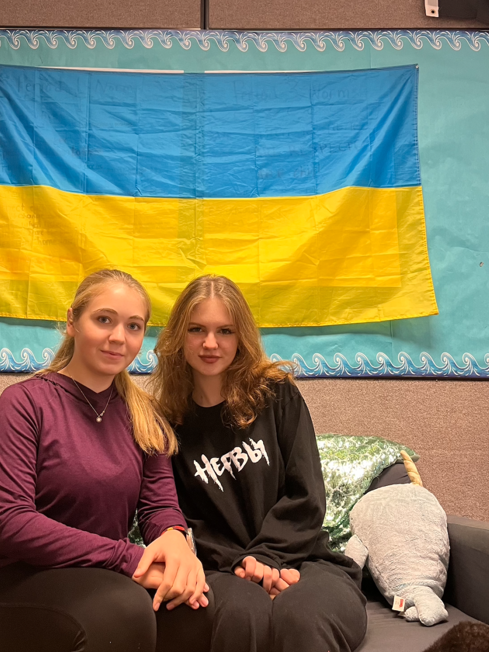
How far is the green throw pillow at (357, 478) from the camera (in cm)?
173.4
